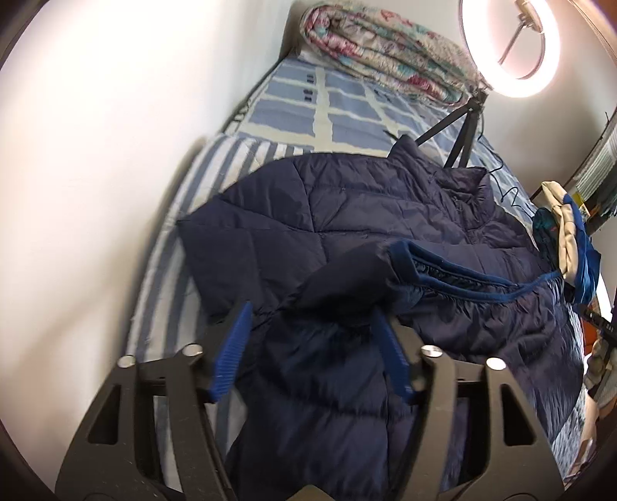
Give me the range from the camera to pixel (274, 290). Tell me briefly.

It's about 16.3 cm away.

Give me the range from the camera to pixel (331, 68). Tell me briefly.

It's about 68.0 cm away.

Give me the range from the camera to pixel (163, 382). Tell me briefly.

It's about 6.4 cm away.

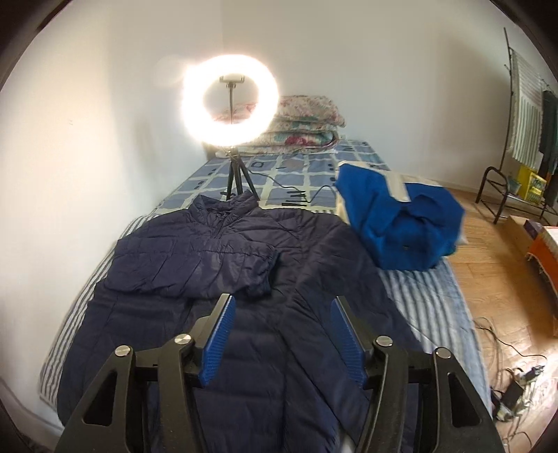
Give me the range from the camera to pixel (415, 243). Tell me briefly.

It's about 38.9 cm away.

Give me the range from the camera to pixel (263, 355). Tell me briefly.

It's about 29.6 cm away.

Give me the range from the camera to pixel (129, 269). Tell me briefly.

It's about 43.4 cm away.

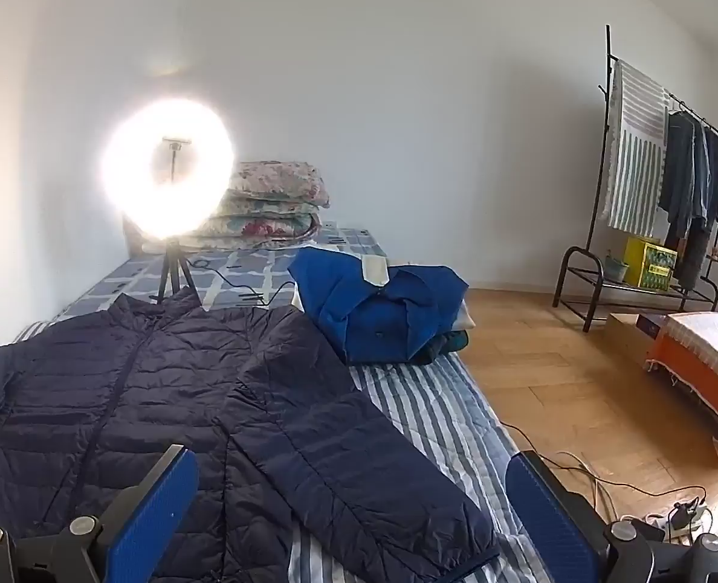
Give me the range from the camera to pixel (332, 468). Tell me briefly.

It's about 39.1 cm away.

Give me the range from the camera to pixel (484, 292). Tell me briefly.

It's about 204.4 cm away.

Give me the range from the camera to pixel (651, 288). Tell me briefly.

It's about 171.7 cm away.

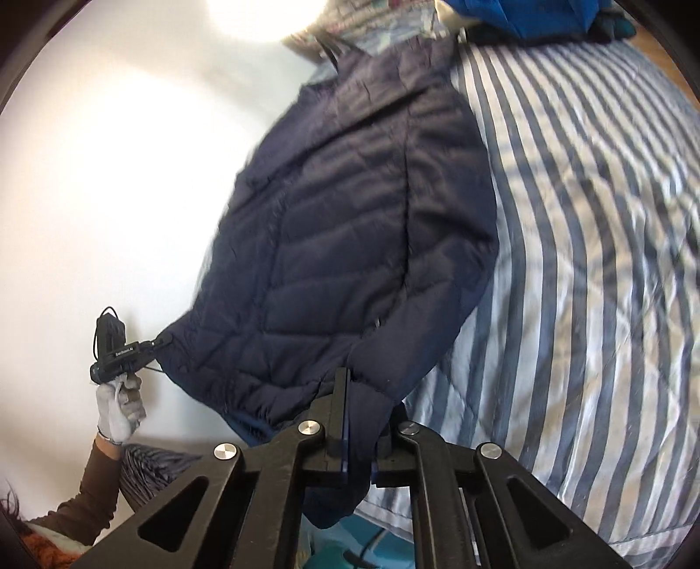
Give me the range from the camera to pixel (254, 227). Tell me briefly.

It's about 39.8 cm away.

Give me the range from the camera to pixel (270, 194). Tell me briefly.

It's about 40.2 cm away.

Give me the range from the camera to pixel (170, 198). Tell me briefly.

It's about 58.6 cm away.

